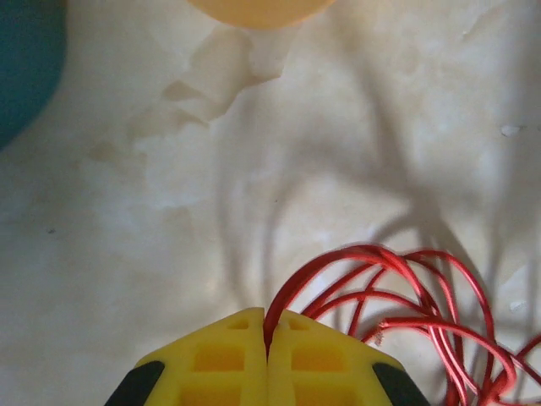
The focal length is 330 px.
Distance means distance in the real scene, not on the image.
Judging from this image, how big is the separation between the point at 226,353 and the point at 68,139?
0.331 ft

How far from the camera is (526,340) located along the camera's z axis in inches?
6.14

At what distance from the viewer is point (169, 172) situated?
0.129 metres

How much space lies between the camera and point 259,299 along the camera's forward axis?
138mm

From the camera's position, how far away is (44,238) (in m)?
0.126

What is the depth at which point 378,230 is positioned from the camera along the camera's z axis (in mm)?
142

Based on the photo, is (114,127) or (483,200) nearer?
(114,127)

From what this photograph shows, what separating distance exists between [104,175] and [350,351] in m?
0.106

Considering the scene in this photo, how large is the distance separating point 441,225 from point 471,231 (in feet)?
0.049

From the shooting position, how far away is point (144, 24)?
12.3cm

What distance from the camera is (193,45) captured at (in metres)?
0.126

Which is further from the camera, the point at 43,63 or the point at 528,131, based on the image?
the point at 528,131

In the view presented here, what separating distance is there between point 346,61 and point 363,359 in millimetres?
112

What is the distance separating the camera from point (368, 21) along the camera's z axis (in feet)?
0.436

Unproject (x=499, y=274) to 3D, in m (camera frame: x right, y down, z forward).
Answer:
(0.107, 0.031, 0.151)

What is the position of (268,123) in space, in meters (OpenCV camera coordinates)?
(0.001, -0.032, 0.132)

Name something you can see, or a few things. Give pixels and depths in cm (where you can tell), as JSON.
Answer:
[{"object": "table", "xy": [169, 211], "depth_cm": 13.1}, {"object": "teal bin", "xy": [25, 59], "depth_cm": 11.6}, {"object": "red cables", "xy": [372, 251]}, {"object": "orange bin", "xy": [262, 8]}]
